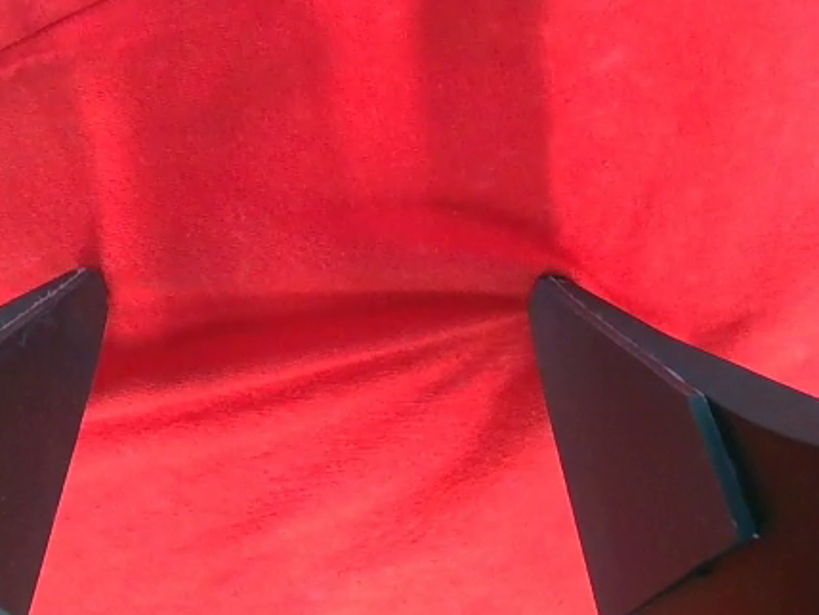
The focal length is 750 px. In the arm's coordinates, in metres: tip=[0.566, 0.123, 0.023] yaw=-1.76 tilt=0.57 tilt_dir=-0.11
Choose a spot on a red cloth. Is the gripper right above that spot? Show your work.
Red cloth: at (579, 12)
Going straight down, the gripper lands at: (311, 288)
Error right in the image ≈ 0.047 m
Error up in the image ≈ 0.055 m
Image right, in the arm's axes = (cos(yaw), sin(yaw)) = (cos(-1.76), sin(-1.76)) = (-0.188, -0.982)
Image up, in the arm's axes = (-sin(yaw), cos(yaw)) = (0.982, -0.188)
Move = error right · image right + error up · image up = 0.047 · (-0.188, -0.982) + 0.055 · (0.982, -0.188) = (0.045, -0.056) m
Target = tip + move = (0.566, 0.123) + (0.045, -0.056) = (0.611, 0.067) m
Length of the move = √(0.045² + (-0.056)²) = 0.072 m
Lined up (within 0.02 m)? 0.072 ≥ 0.02, so no
